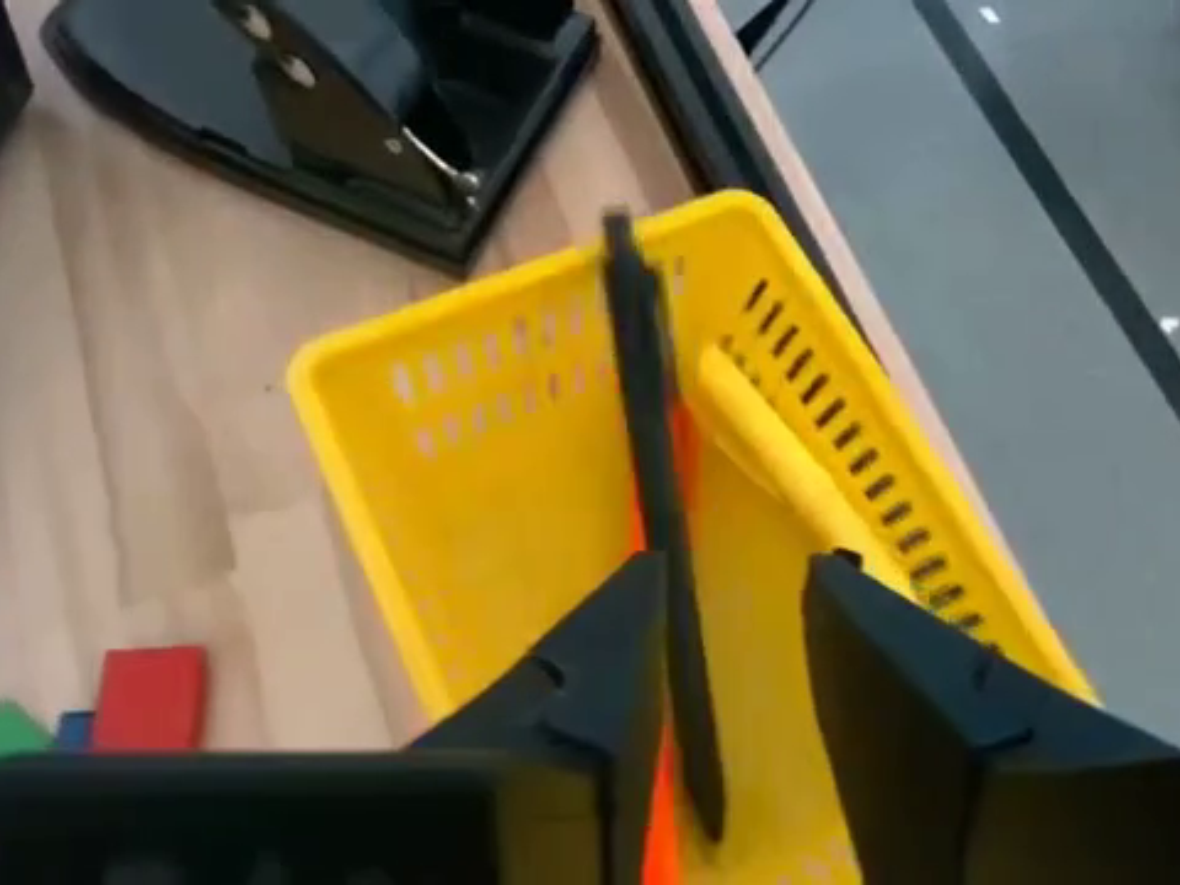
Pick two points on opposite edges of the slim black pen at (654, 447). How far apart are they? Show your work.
Actual size ~ 14.4 cm
Edge pixels: (624, 212), (706, 836)
Apparent size = sqrt((706 - 624)**2 + (836 - 212)**2) = 629 px
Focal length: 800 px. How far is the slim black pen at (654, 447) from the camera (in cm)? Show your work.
Distance = focal length * actual size / apparent size = 800 * 14.4 / 629 = 18.3 cm
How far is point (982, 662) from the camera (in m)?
0.07
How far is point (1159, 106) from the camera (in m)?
1.55
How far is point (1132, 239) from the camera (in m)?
1.41
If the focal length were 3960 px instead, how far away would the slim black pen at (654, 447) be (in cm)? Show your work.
Distance = focal length * actual size / apparent size = 3960 * 14.4 / 629 = 90.7 cm
